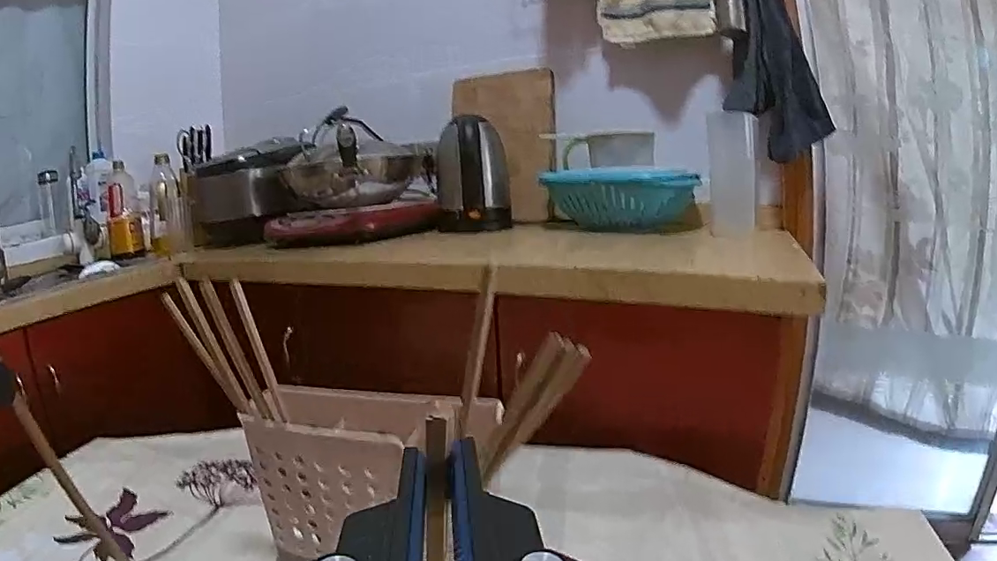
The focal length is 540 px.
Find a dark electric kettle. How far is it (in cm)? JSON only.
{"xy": [476, 175], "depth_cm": 97.5}
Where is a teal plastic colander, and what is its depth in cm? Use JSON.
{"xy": [621, 198], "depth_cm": 85.1}
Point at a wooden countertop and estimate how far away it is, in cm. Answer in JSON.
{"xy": [608, 264], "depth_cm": 61.4}
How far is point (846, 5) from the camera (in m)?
0.849
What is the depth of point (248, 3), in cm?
151.8
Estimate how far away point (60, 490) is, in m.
0.516
